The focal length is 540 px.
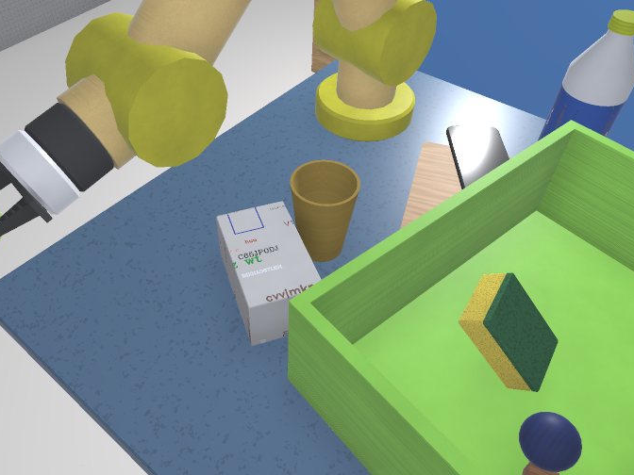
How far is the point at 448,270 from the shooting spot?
579 millimetres

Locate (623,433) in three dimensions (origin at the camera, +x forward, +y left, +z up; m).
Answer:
(0.478, -0.258, -0.166)

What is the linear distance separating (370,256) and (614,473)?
26.2 cm

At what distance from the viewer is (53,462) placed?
1.133 m

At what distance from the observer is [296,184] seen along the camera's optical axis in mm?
563

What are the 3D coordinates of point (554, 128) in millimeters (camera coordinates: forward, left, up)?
(651, -275, 127)

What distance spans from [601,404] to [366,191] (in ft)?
1.096

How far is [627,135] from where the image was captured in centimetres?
97.7

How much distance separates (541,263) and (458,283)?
9.9cm

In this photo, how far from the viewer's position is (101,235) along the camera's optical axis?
24.02 inches

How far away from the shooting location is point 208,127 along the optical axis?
51.4 cm

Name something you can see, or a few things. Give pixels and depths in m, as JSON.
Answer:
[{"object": "sponge", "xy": [509, 332], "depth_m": 0.444}, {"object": "ball", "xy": [550, 441], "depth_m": 0.409}, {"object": "cup", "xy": [323, 219], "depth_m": 0.538}, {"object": "box", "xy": [264, 267], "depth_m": 0.508}]

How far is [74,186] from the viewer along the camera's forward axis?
0.466 metres

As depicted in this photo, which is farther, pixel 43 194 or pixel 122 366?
pixel 122 366

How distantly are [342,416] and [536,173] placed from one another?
33.0 cm

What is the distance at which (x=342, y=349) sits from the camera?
1.258ft
